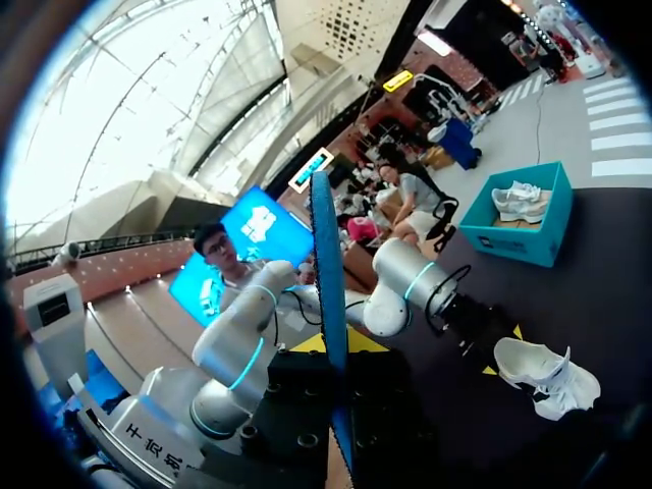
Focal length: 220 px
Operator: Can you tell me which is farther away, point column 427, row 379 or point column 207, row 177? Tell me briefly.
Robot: Point column 207, row 177, by depth.
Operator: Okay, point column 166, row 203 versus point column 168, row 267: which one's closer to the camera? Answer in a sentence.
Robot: Point column 168, row 267 is in front.
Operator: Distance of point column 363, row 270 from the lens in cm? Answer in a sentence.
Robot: It's about 322cm away.
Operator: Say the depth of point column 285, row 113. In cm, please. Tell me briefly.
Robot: About 527cm from the camera.
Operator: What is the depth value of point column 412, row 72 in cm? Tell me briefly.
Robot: Looks like 417cm.
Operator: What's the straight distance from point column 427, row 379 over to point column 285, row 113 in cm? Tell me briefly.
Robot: Roughly 676cm.
